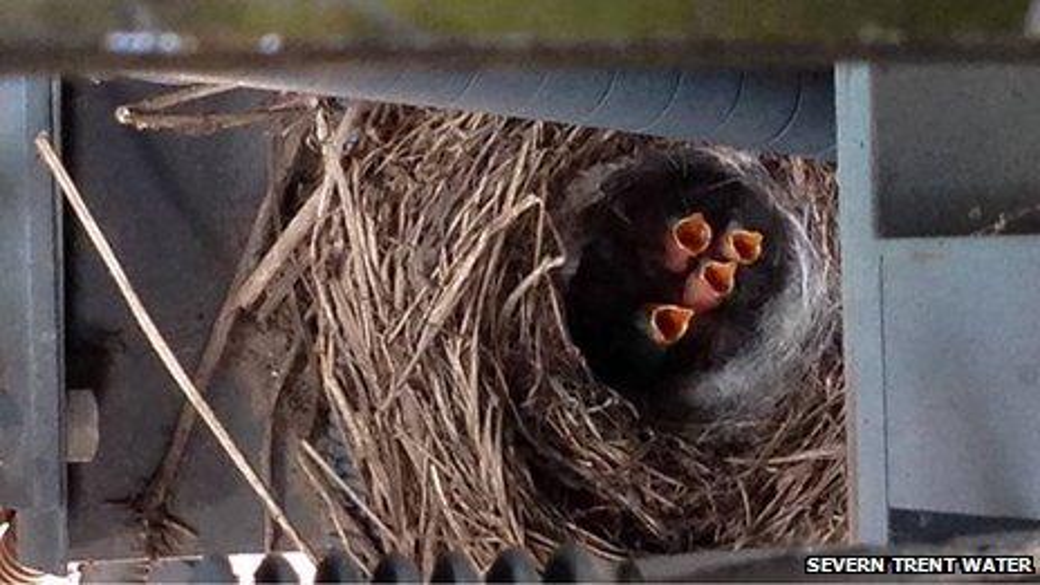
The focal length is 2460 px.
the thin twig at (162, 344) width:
0.3cm
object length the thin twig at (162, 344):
13.5cm
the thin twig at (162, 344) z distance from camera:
66.1cm
